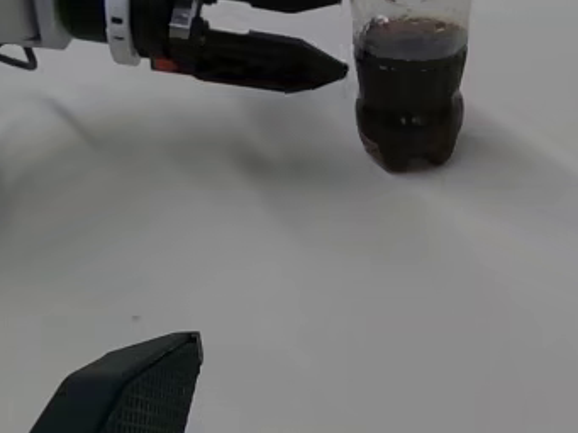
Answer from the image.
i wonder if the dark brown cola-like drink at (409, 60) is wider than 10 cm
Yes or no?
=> no
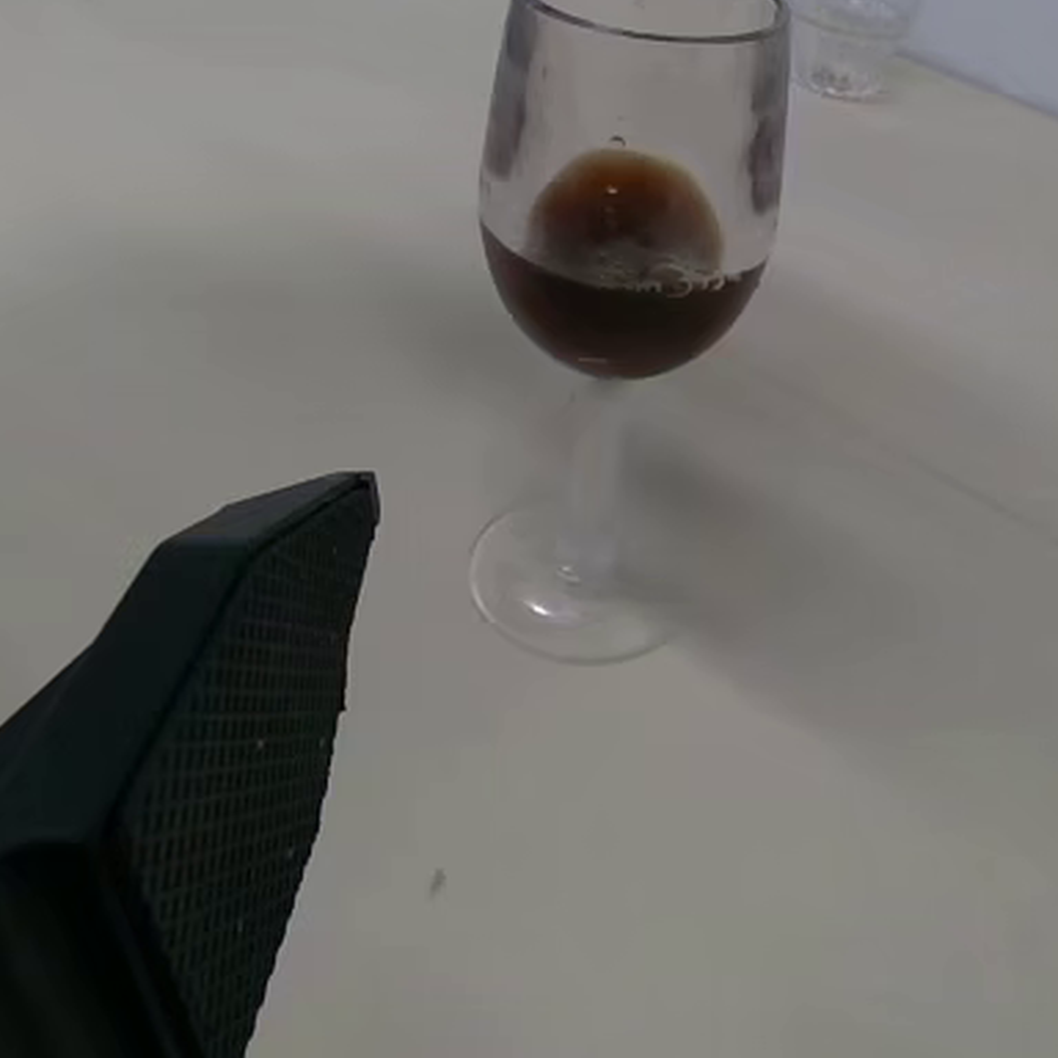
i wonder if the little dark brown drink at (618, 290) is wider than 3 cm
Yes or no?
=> yes
